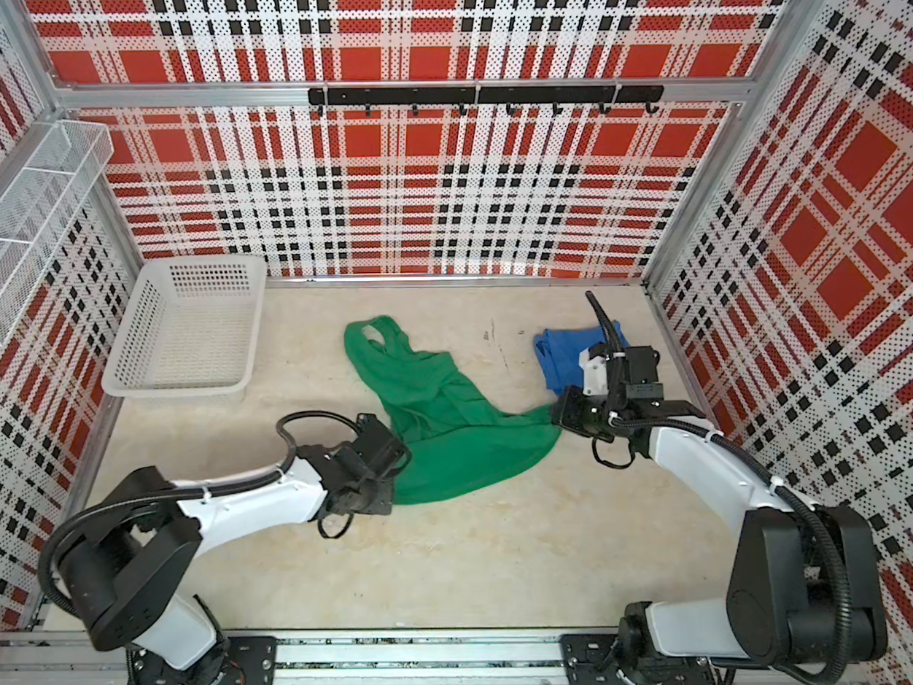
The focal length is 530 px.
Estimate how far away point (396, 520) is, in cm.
88.8
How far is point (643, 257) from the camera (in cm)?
123.0
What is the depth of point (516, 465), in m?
0.923
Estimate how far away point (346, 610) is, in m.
0.801
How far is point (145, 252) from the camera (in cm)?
121.1
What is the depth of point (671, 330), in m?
1.205
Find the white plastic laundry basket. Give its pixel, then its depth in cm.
(189, 327), 115.2 cm
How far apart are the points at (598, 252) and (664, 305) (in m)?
0.201
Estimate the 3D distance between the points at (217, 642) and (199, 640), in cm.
3.5
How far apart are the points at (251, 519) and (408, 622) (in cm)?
39.6
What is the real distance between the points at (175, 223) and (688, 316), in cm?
112.9
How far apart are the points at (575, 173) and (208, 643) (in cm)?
101.2
